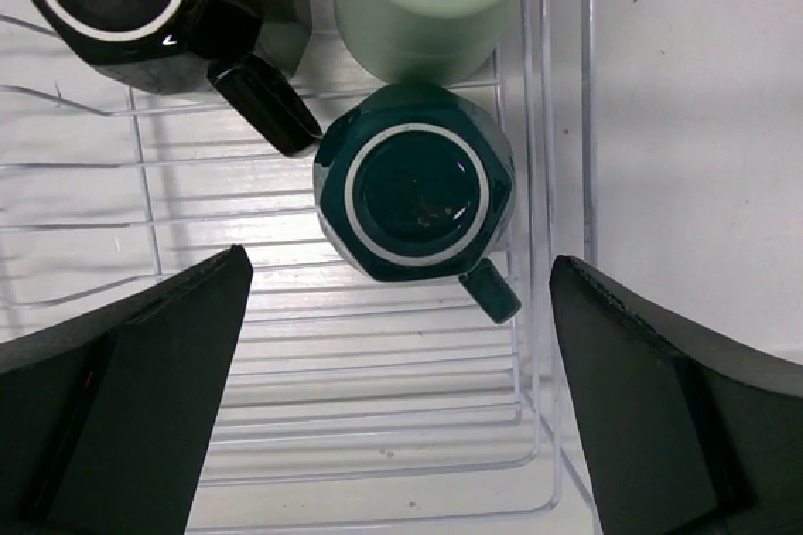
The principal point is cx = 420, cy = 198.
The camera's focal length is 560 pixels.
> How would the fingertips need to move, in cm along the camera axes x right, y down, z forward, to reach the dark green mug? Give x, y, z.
(0.5, -1.6, 3.1)
